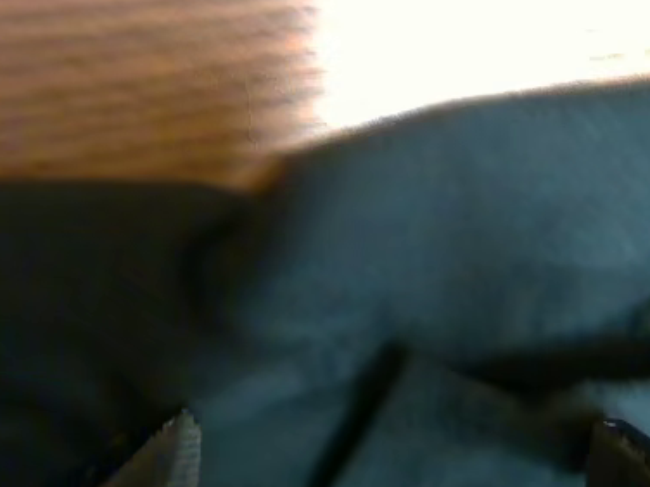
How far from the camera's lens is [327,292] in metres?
0.117

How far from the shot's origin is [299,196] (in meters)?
0.112

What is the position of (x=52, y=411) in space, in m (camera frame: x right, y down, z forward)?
(-0.055, 0.034, 0.122)

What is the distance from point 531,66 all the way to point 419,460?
0.296 ft

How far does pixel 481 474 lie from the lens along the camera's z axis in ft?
0.424

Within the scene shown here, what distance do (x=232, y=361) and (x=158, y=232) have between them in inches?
1.18

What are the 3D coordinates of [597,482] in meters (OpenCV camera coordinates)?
(0.045, 0.040, 0.088)

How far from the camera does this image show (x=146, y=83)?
0.106m

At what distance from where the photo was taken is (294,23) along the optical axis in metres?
0.105

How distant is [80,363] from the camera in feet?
0.392

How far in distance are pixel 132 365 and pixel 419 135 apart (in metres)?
0.074

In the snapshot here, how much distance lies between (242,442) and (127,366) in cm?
2.9

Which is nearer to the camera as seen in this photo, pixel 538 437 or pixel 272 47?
pixel 272 47

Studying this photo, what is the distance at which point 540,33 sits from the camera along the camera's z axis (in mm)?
107

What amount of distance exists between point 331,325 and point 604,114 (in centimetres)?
7.3

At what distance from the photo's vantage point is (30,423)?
122 millimetres

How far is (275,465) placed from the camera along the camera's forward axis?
0.420 ft

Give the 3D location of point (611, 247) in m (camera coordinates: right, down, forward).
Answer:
(0.064, 0.001, 0.119)
